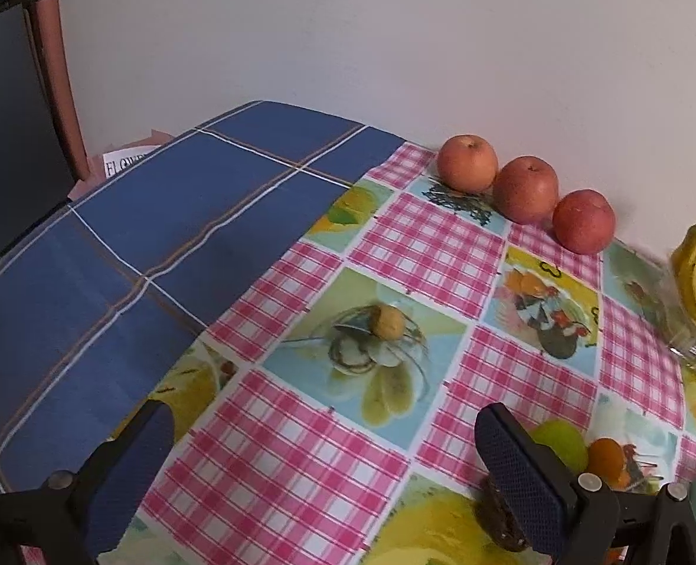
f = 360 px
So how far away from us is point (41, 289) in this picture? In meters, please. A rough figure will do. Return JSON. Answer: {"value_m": 0.26}
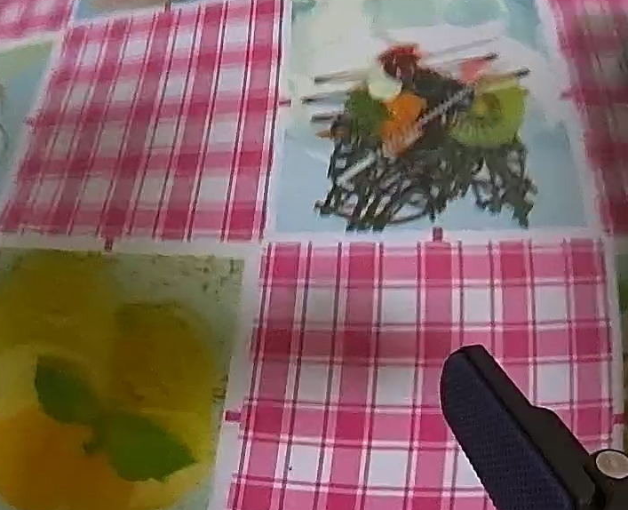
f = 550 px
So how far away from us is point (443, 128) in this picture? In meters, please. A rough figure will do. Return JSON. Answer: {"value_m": 0.20}
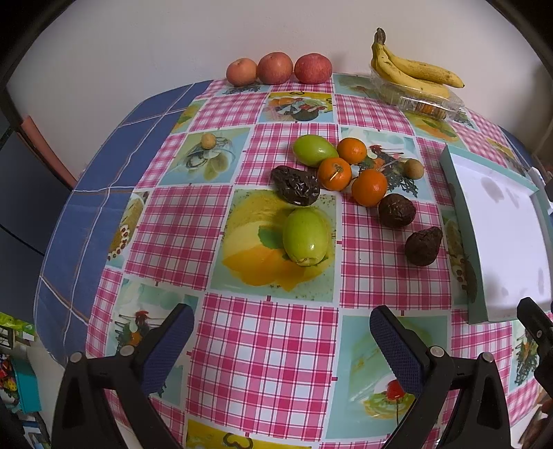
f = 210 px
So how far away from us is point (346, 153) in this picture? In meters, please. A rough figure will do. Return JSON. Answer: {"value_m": 0.22}
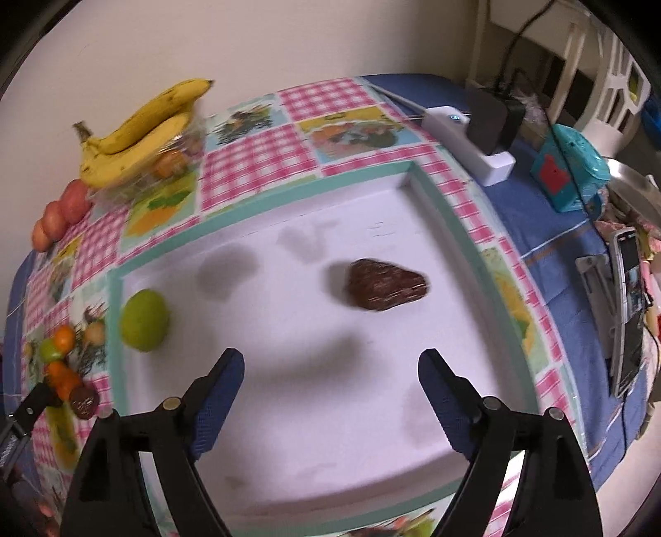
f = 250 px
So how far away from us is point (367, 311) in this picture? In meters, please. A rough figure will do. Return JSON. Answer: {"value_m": 0.17}
